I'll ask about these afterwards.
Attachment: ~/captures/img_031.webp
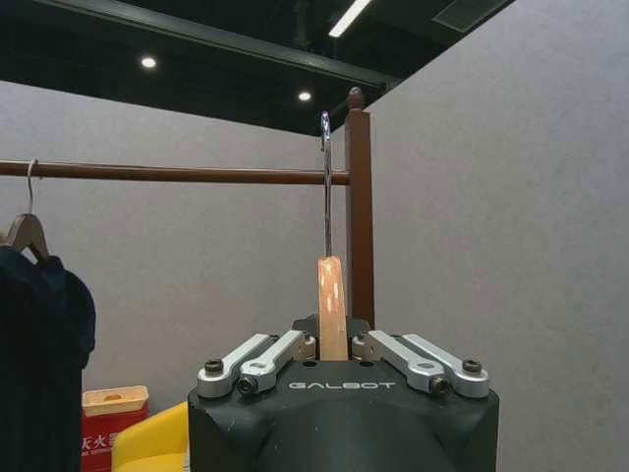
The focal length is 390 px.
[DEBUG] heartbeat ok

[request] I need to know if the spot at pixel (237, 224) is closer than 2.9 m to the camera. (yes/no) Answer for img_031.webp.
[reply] Yes.
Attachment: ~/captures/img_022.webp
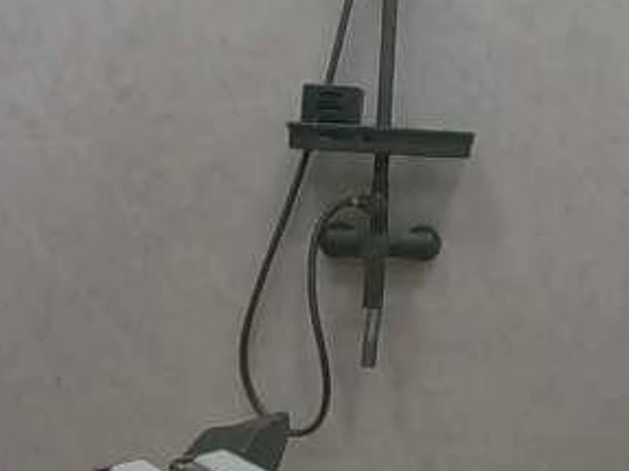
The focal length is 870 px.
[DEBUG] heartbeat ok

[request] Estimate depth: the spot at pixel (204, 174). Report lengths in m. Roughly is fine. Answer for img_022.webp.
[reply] 1.4 m.
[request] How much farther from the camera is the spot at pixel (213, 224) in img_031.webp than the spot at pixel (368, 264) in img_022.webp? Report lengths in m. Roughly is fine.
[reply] 0.2 m.
